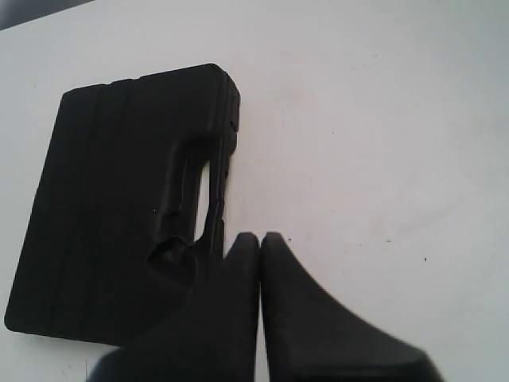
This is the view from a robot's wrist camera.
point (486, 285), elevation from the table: 0.00 meters
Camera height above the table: 0.36 meters
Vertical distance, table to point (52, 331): 0.05 meters
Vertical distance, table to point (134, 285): 0.06 meters
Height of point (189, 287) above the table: 0.06 meters
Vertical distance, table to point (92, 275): 0.05 meters
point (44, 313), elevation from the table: 0.05 meters
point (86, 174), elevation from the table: 0.06 meters
